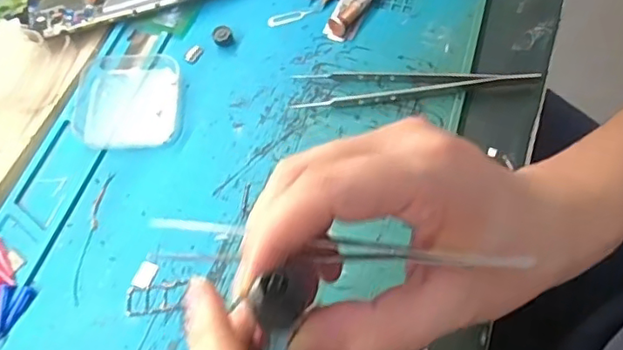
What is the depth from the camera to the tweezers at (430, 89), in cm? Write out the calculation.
Opposite edges: (290, 108), (541, 73)
Physical size parallel to the image plane ≈ 15.8 cm
Size in pixels = sqrt((541 - 290)^2 + (108 - 73)^2) = 253 px
Focal length ≈ 570 px
Depth = focal length * physical size / size in pixels = 570 * 15.8 / 253 = 35.6 cm
